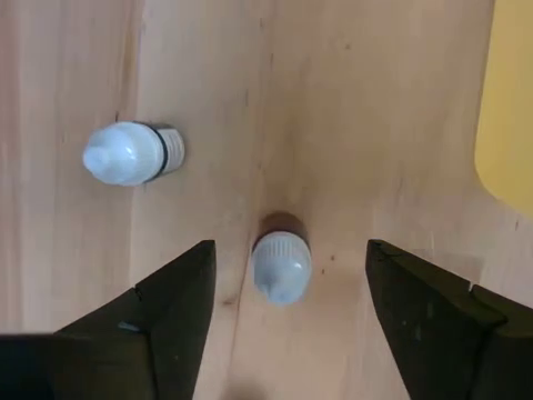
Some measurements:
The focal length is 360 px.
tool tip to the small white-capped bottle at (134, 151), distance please Approximately 5.6 cm
